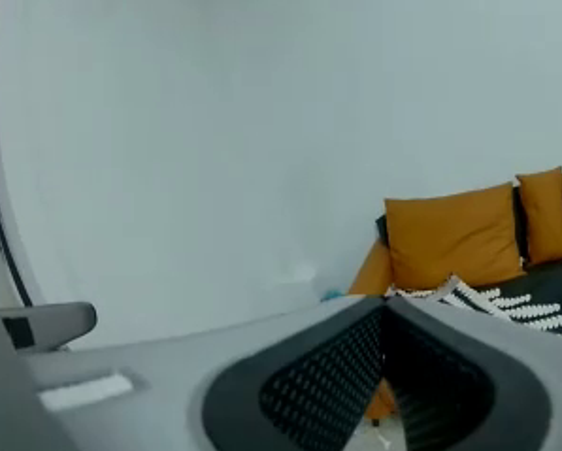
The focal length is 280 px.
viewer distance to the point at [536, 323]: 596 millimetres.
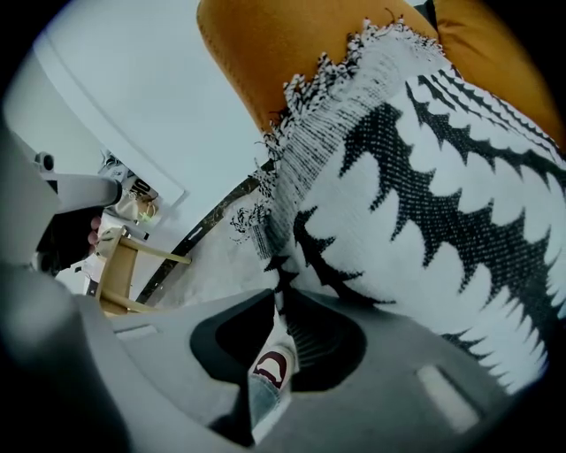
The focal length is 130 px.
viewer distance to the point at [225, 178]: 701 millimetres.
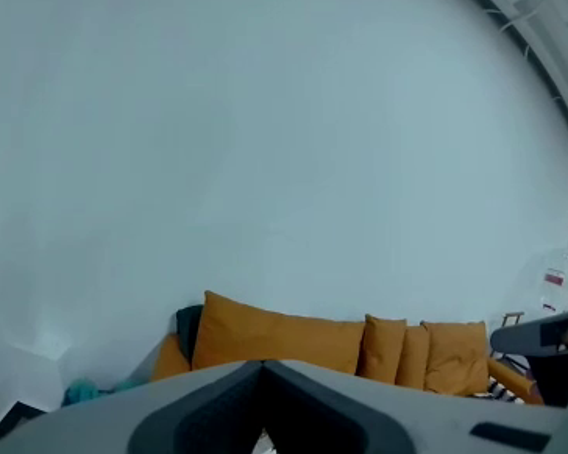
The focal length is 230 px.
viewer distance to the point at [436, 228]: 951 millimetres.
